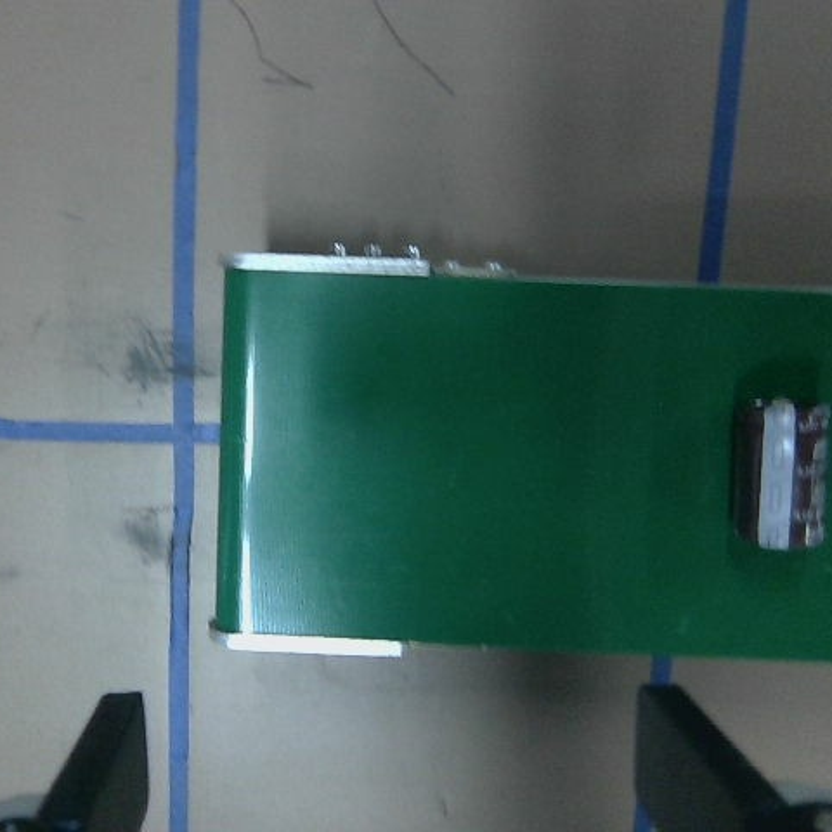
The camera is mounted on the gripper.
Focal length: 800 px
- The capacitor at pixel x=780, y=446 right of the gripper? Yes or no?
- Yes.
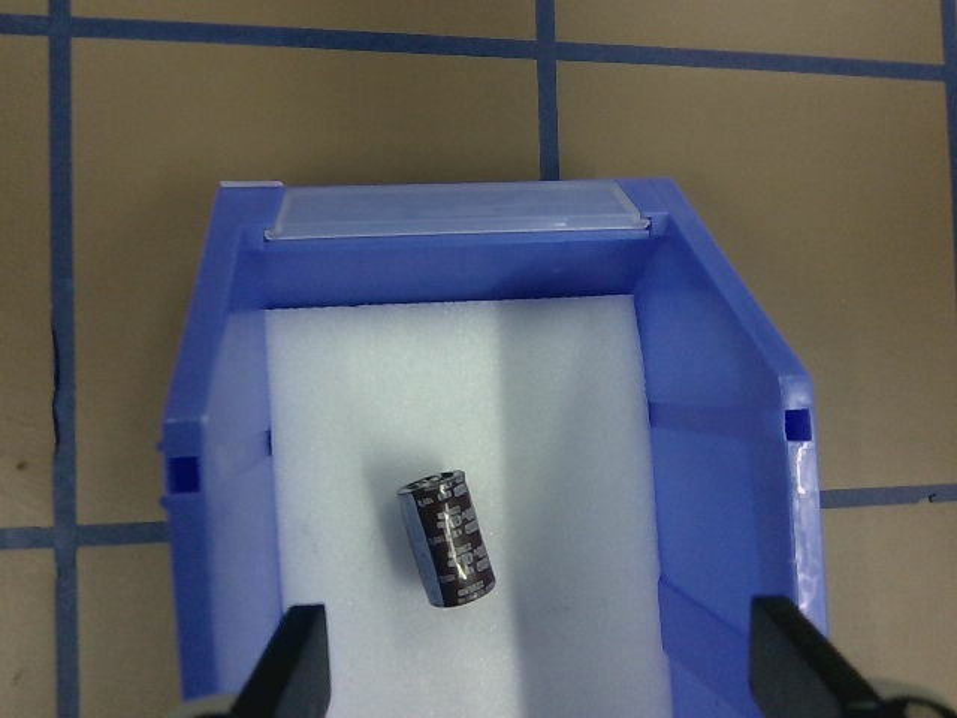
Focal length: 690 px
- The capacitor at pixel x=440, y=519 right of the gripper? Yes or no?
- No.
